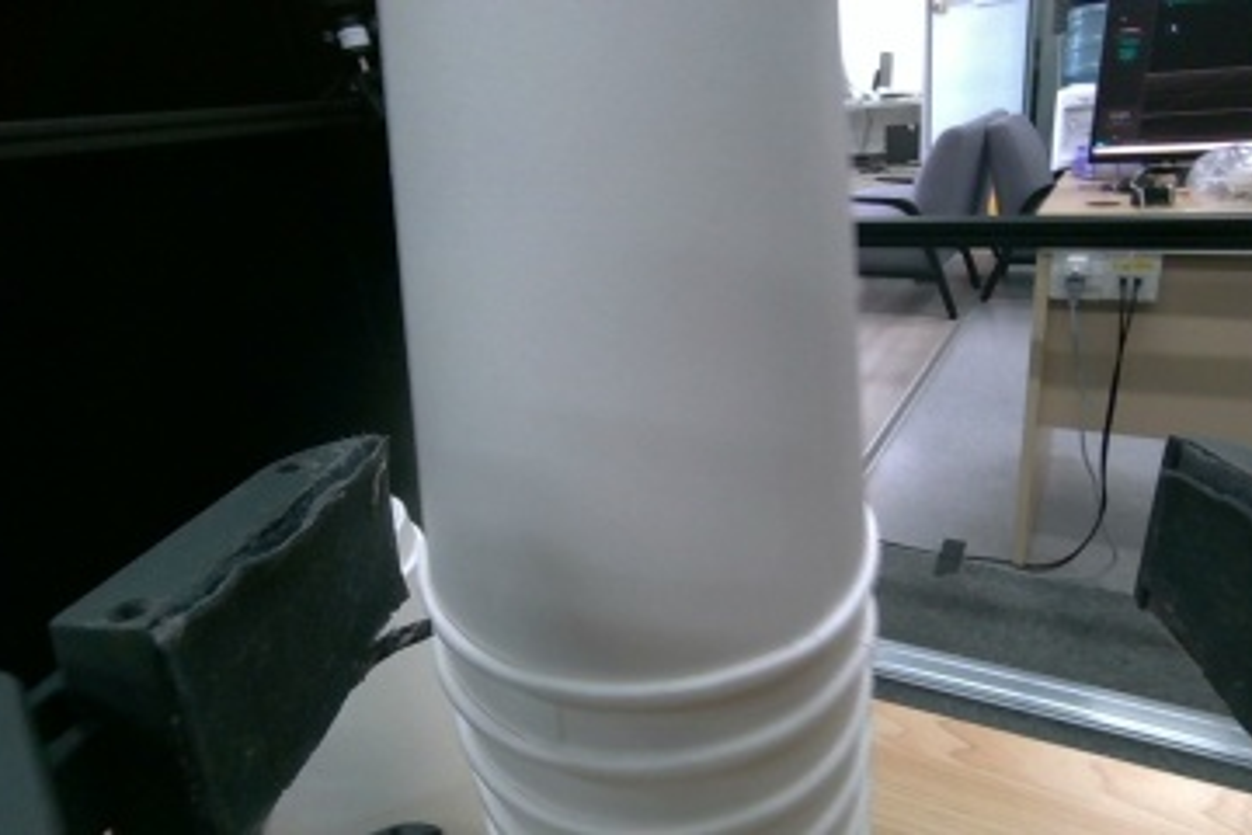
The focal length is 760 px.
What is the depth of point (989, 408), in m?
2.363
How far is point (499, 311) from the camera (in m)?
0.103
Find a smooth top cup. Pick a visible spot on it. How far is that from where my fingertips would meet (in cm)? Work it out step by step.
Where the fingertips would meet: at (763, 461), depth ≈ 11.2 cm
Smooth top cup: at (631, 349), depth ≈ 10.1 cm
Ahead = object depth - fingertip depth = 10.1 - 11.2 = -1.1 cm
Right of the fingertips ≈ -1.8 cm
Down from the fingertips ≈ -1.6 cm
Straight-line distance = sqrt(ahead^2 + right^2 + down^2) = sqrt((-1.1)^2 + (-1.8)^2 + (-1.6)^2) = 2.6 cm
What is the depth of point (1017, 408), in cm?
234.5
